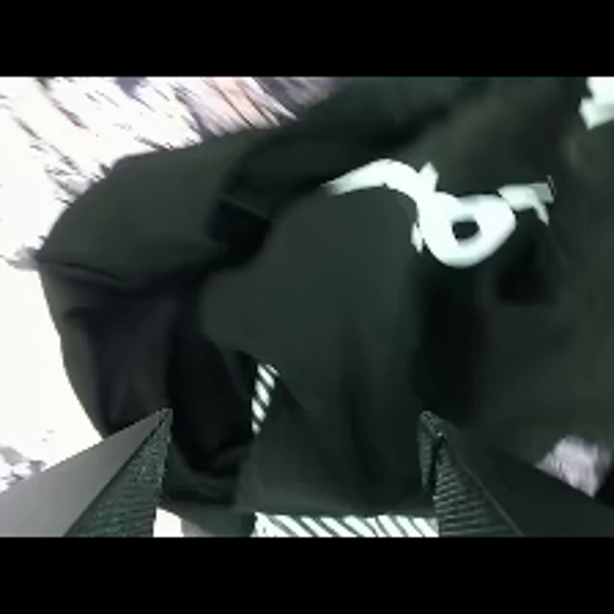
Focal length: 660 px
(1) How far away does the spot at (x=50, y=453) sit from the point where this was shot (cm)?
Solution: Roughly 40.2 cm from the viewpoint.
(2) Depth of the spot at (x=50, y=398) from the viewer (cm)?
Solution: It's 40.7 cm away.
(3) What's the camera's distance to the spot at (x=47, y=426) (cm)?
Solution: Somewhere near 40.4 cm.
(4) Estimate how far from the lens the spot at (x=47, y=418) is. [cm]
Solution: It's roughly 40.5 cm from the lens.
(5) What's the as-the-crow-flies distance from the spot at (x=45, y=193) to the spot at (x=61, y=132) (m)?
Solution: About 0.044 m, straight-line.
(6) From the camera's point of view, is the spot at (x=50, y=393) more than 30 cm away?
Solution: Yep.
